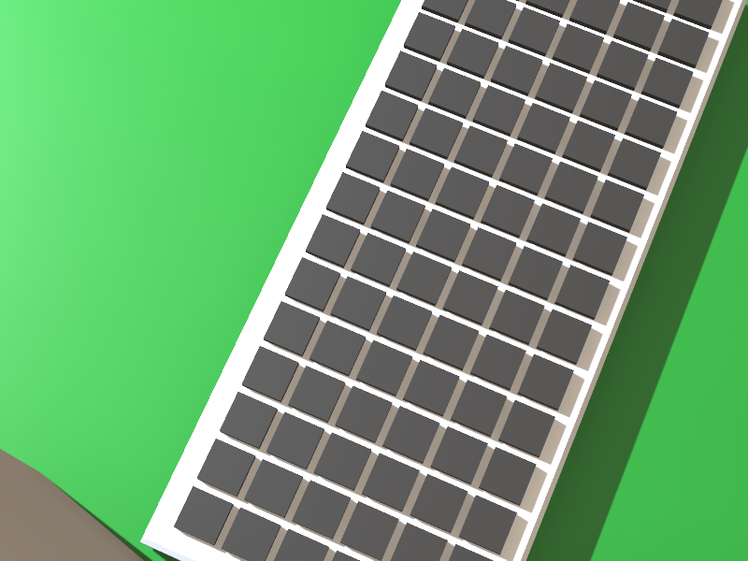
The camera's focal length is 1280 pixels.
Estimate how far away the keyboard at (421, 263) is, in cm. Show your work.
True size ≈ 12.9 cm
Edge pixels: (298, 214), (612, 340)
Size in pixels = sqrt((612 - 298)^2 + (340 - 214)^2) = 338 px
Distance = focal length * true size / size in pixels = 1280 * 12.9 / 338 = 48.9 cm
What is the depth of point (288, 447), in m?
0.47
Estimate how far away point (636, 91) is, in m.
0.51
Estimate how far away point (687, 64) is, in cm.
51.3
